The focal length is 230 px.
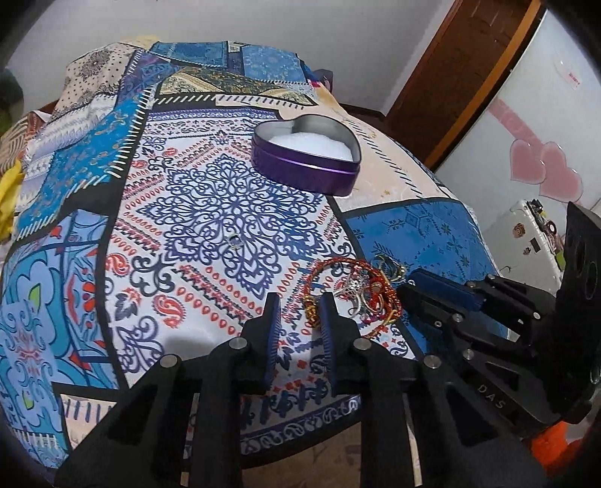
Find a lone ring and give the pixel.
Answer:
(236,240)

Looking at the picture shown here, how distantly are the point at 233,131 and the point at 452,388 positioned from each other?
27.5 centimetres

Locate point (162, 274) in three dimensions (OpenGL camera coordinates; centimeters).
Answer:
(-7.1, -1.7, -10.2)

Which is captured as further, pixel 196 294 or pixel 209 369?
pixel 196 294

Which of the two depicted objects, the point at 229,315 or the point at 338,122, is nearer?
the point at 229,315

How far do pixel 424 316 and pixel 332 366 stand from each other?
0.085 meters

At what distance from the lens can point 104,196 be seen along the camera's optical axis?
117mm

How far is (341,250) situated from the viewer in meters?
0.164

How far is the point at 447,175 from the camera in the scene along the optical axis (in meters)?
1.033

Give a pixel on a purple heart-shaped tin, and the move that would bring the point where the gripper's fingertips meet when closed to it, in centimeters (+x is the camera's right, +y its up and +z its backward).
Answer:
(306,154), offset (0.5, 10.2, -3.9)

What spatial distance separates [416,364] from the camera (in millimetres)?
66

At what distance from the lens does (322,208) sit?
0.185m

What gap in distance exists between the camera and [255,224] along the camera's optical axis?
0.161 meters

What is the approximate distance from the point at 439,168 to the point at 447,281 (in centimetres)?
122.3

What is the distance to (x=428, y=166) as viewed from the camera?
1.096 meters

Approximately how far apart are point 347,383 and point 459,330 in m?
0.081

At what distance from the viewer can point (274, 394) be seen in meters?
0.092

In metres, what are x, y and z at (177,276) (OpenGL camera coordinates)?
(-0.063, -0.018, -0.106)

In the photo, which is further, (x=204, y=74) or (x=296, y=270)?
(x=204, y=74)
